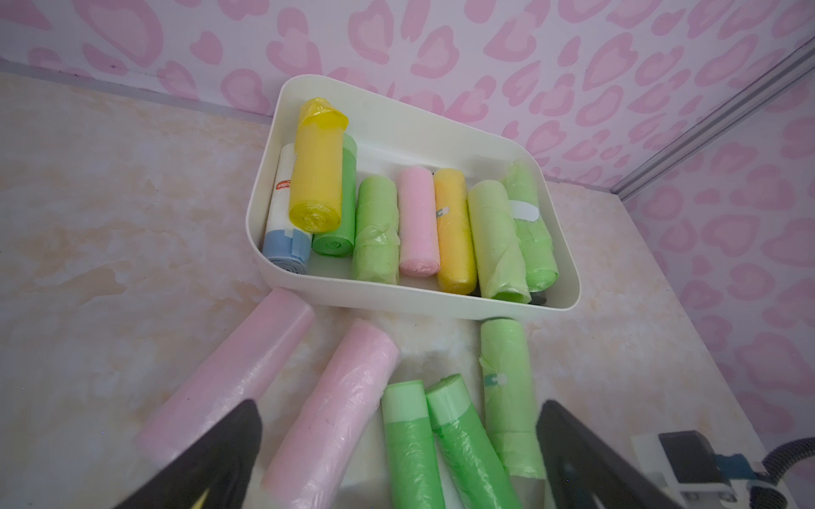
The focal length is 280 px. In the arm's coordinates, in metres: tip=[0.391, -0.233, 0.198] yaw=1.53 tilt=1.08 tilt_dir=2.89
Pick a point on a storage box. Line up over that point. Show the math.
Storage box: at (403, 136)
Going straight down, the gripper lands at: (328, 433)
Gap right in the picture ≈ 0.061 m
Gap up in the picture ≈ 0.344 m
Picture right, in the arm's axes = (cos(yaw), sin(yaw)) = (cos(1.53), sin(1.53)) = (0.041, 0.999)
Picture up, in the arm's axes = (-sin(yaw), cos(yaw)) = (-0.999, 0.041)
Move = gap right × picture right + gap up × picture up = 0.061 × (0.041, 0.999) + 0.344 × (-0.999, 0.041) = (-0.341, 0.075) m
Goal = tip + move = (0.391, -0.233) + (-0.341, 0.075) = (0.050, -0.158) m
Distance to move = √((-0.341)² + 0.075²) = 0.349 m
Already lined up (within 0.02 m)? 0.349 ≥ 0.02, so no
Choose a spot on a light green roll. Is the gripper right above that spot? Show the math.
Light green roll: at (510, 401)
Going straight down, the gripper lands at: (328, 433)
Gap right in the picture ≈ 0.169 m
Gap up in the picture ≈ 0.026 m
Picture right, in the arm's axes = (cos(yaw), sin(yaw)) = (cos(1.53), sin(1.53)) = (0.041, 0.999)
Picture up, in the arm's axes = (-sin(yaw), cos(yaw)) = (-0.999, 0.041)
Move = gap right × picture right + gap up × picture up = 0.169 × (0.041, 0.999) + 0.026 × (-0.999, 0.041) = (-0.019, 0.170) m
Goal = tip + move = (0.391, -0.233) + (-0.019, 0.170) = (0.372, -0.063) m
Distance to move = √((-0.019)² + 0.170²) = 0.171 m
Lined up (within 0.02 m)? 0.171 ≥ 0.02, so no
